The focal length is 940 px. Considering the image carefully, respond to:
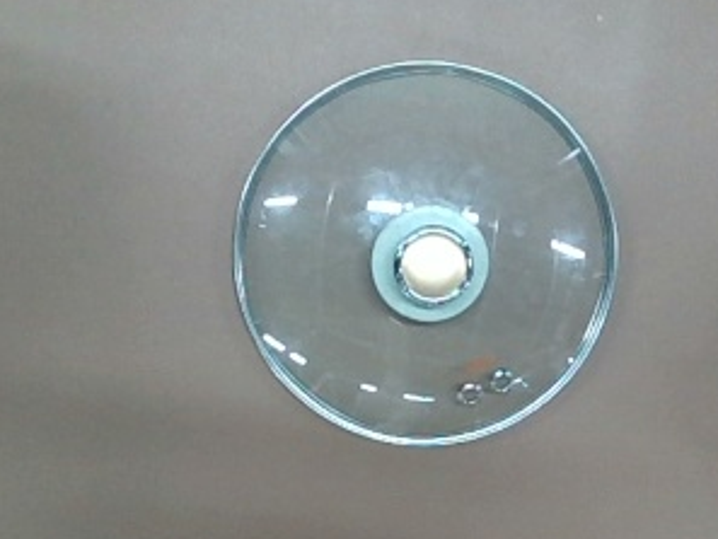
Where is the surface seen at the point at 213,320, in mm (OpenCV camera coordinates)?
(-92, 33, 595)

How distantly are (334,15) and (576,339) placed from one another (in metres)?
0.25

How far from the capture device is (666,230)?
592 millimetres

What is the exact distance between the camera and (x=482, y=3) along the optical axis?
0.58 meters

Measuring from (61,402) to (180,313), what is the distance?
0.10 metres

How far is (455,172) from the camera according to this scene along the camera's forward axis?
589mm

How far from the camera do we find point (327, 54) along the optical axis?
22.98 inches

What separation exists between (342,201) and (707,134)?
0.759ft

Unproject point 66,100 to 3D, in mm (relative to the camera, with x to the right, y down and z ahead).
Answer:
(-179, -103, 585)

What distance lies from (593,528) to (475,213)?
22.1cm

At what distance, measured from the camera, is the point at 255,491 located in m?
0.60

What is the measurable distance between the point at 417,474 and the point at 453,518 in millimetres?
38

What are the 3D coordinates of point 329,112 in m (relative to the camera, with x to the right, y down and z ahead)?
(-0.018, -0.096, 0.586)

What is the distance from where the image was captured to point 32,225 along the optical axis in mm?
590

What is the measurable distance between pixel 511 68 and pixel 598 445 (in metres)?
0.25

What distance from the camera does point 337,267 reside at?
1.945 feet

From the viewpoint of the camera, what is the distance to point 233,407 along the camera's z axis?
598 millimetres

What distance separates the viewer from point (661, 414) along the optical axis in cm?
60.0
